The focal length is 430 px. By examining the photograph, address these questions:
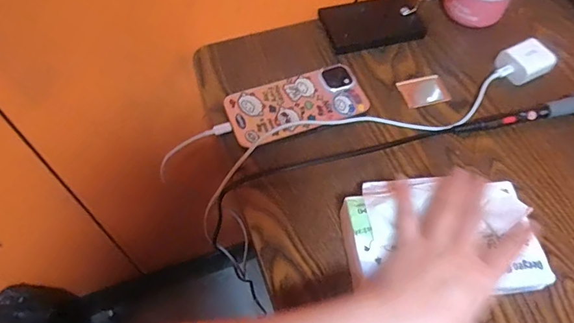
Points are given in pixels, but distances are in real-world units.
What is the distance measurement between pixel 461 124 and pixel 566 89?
0.464ft

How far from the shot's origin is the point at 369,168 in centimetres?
42.2

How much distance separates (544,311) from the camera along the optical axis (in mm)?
357

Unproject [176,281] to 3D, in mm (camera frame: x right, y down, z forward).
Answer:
(-277, 301, 1069)

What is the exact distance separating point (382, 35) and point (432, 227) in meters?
0.27

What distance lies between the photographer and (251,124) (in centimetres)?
43.1

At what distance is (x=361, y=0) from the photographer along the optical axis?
0.52m

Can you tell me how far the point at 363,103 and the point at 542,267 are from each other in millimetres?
220

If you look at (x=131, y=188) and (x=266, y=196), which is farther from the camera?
(x=131, y=188)

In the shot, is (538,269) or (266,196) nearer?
(538,269)

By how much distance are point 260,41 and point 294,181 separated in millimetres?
187

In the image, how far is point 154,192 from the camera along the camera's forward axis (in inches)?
28.06

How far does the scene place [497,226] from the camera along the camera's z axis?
341 millimetres

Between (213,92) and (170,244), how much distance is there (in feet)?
1.48

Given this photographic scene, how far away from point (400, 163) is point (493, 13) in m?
0.23

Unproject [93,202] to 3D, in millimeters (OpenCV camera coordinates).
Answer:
(-296, 63, 652)

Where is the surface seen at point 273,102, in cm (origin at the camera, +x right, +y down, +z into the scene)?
(-1.5, -6.2, 44.6)

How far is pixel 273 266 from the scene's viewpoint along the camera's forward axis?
0.36 meters

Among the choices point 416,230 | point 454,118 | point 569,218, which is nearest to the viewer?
point 416,230

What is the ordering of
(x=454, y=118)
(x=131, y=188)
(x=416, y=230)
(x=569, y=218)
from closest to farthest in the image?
(x=416, y=230) < (x=569, y=218) < (x=454, y=118) < (x=131, y=188)

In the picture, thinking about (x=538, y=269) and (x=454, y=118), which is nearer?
(x=538, y=269)

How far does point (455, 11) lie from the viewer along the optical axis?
20.05 inches

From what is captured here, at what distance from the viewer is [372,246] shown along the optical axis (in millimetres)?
339
